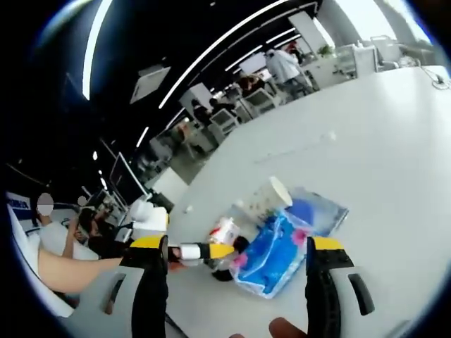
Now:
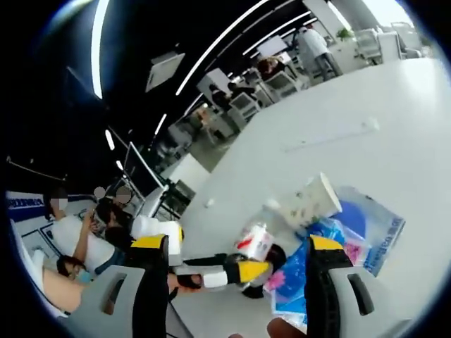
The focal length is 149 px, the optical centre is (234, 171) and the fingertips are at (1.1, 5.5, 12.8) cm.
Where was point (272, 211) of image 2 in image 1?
[239, 209]
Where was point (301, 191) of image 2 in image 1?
[257, 191]
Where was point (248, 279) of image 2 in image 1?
[216, 257]
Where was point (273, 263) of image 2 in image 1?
[238, 250]
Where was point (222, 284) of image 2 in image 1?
[195, 257]
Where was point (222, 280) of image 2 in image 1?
[196, 254]
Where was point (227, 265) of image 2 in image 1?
[200, 244]
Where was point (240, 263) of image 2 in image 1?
[211, 243]
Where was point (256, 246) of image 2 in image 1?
[225, 233]
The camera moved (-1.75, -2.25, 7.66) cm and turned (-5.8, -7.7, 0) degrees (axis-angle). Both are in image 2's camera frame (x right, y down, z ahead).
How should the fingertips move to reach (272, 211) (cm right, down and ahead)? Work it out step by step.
Match in image 1: (239, 209)
Lens distortion: too large to triangulate
Depth by eye ~ 26.4 cm
Right of the camera ~ 7.1 cm
Down from the camera ~ 7.4 cm
From the fingertips = (right, down, depth) - fingertips = (7.1, 7.4, 26.4) - (1.1, 5.5, 12.8) = (6.0, 1.9, 13.6) cm
Between the fingers? no
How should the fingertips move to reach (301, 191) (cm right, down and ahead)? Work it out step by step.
Match in image 1: (257, 191)
Lens distortion: too large to triangulate
Depth by eye ~ 21.2 cm
Right of the camera ~ 10.3 cm
Down from the camera ~ 3.1 cm
From the fingertips = (right, down, depth) - fingertips = (10.3, 3.1, 21.2) - (1.1, 5.5, 12.8) = (9.2, -2.4, 8.4) cm
Between the fingers? no
